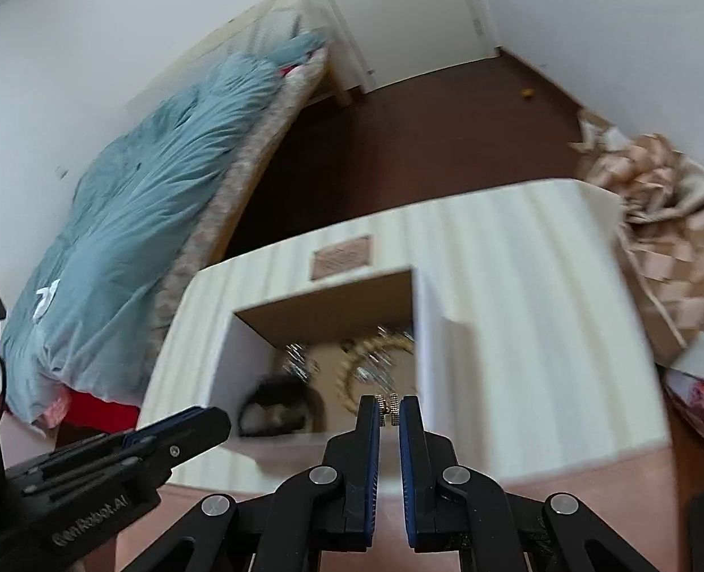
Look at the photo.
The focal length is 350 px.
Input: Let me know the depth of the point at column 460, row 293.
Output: 0.293 metres.
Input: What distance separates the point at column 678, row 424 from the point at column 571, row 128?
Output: 1.131 metres.
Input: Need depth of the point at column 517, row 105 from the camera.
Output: 1.300 metres.
